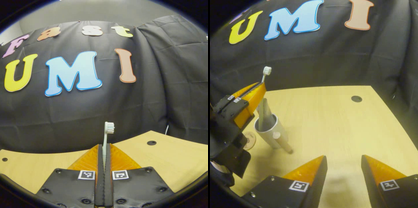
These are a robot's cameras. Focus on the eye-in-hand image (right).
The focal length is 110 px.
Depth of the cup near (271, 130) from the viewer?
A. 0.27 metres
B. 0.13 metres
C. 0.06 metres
A
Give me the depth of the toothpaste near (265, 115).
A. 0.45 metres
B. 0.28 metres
B
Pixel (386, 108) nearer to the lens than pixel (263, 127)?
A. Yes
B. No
B
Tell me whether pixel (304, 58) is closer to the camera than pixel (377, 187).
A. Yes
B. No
B
